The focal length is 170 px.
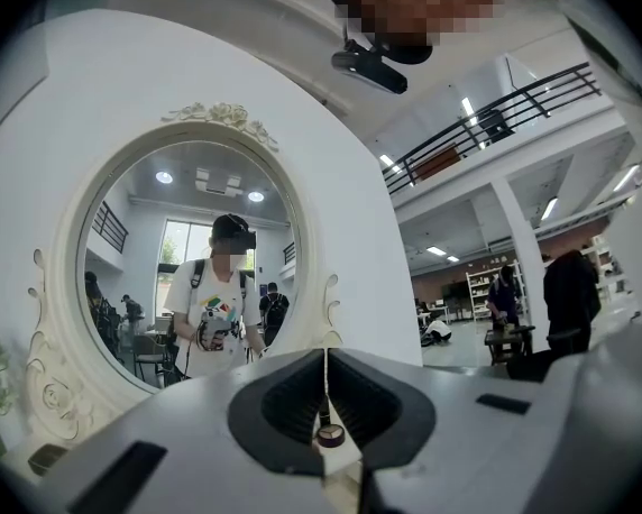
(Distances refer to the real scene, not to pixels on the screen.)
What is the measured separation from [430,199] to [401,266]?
250.3 centimetres

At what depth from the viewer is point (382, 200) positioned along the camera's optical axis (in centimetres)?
86.8

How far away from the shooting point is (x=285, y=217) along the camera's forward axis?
1.335 feet

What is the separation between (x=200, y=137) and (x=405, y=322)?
93.7cm

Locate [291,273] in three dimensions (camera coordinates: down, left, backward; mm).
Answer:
(36, 66, -370)

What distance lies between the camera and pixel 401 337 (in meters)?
0.58

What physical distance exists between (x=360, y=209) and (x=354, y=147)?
1.640 ft

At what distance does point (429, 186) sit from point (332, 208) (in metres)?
2.83

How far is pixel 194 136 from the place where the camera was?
302mm

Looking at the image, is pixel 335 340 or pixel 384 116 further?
pixel 384 116

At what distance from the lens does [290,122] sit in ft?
1.65

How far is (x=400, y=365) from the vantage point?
0.231 ft

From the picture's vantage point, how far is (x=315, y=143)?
22.50 inches

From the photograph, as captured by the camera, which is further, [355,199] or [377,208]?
[377,208]

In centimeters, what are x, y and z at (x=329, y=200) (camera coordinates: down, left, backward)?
(-17.4, -2.5, -50.1)

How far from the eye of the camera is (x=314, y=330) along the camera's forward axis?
0.33m

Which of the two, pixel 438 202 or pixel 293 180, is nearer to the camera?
pixel 293 180
